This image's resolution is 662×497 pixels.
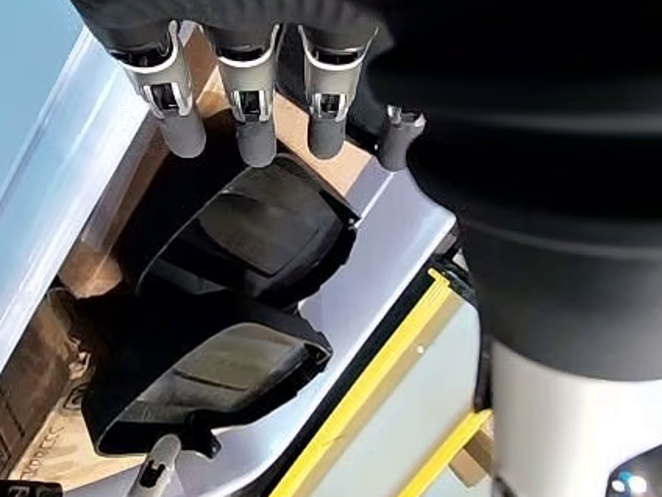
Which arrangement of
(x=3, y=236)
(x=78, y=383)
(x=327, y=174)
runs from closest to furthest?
1. (x=3, y=236)
2. (x=78, y=383)
3. (x=327, y=174)

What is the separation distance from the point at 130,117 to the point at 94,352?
0.209 meters

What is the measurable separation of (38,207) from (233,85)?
0.093 metres

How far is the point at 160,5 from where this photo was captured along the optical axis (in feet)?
0.274

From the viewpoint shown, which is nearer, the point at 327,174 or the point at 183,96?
the point at 183,96

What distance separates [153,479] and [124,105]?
213 mm

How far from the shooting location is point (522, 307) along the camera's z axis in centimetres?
6.4

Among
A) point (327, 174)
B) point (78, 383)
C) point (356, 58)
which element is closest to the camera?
point (356, 58)

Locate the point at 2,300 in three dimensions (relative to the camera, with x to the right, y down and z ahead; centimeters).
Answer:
(-13.2, 2.1, 18.5)

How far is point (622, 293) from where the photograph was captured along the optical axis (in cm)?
5.6

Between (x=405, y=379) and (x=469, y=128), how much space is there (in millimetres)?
1518

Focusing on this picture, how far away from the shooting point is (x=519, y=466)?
0.251 feet

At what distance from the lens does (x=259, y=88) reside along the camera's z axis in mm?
149

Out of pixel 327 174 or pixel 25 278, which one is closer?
pixel 25 278

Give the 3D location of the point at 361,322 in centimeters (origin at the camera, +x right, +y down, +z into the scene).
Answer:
(3.0, 7.6, 50.3)

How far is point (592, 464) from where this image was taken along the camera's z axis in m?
0.070

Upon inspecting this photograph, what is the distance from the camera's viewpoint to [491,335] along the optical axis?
0.072 meters

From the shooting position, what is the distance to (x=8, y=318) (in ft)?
0.620

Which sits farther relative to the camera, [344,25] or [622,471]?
[344,25]

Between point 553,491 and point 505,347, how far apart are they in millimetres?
23

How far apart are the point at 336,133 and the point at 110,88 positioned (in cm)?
8.1

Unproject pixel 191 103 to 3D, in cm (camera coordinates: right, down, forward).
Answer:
(-4.3, -4.5, 14.8)

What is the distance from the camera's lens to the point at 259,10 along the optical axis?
84 mm
